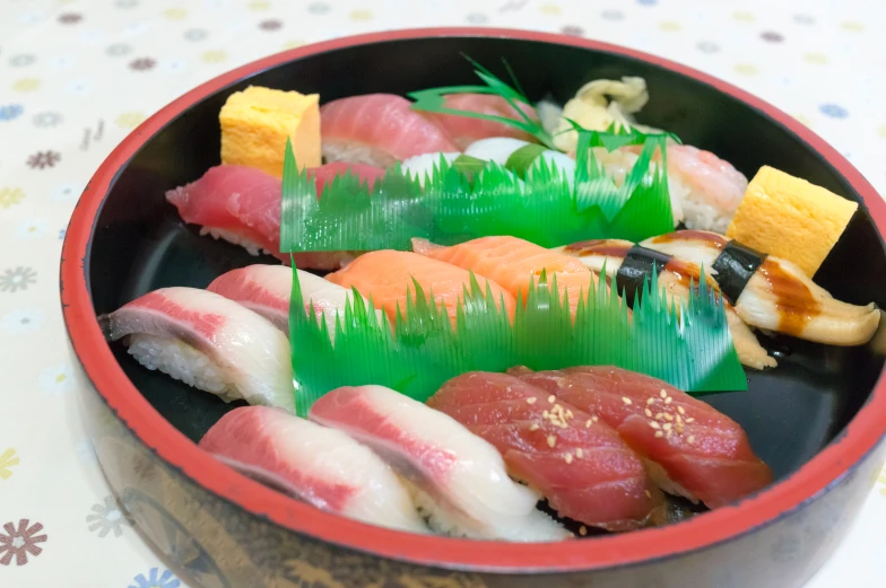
Prompt: Say how much deeper the point at (272, 102) sits than the white fish nigiri at (439, 465).
(A) 24.0 cm
(B) 5.4 cm
(C) 11.4 cm
Response: C

Prompt: What's the camera's distance to the yellow egg omelet at (790, 218)?
(A) 37.2 cm
(B) 18.6 cm
(C) 4.6 cm
(D) 9.3 cm
Response: A

Prompt: Identify whichever of the raw fish slice at (665, 430) and the eel nigiri with sauce at (772, 289) lies farther from the camera.
(A) the raw fish slice
(B) the eel nigiri with sauce
Response: B

Prompt: Which has the larger distance to the camera, the green sushi garnish at (513, 342) or the point at (333, 113)?
(A) the green sushi garnish at (513, 342)
(B) the point at (333, 113)
Response: B

Prompt: The point at (780, 432) — depth?
(A) 54.8 cm
(B) 87.9 cm
(C) 34.2 cm
Response: C

